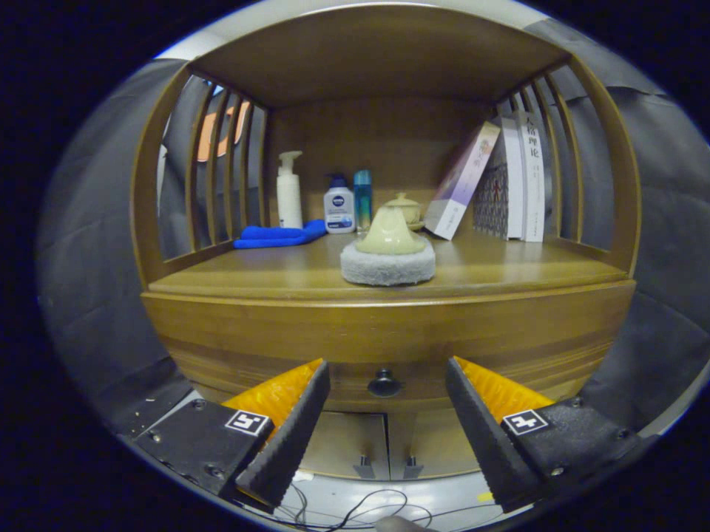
depth gap the small lotion bottle at pixel (x=339, y=207) vs the cream handle at pixel (x=390, y=235)	28.9 centimetres
the wooden countertop at pixel (x=264, y=277) distance from viewpoint	20.2 centimetres
distance from camera to the blue cloth at pixel (x=279, y=236)	37.1 centimetres
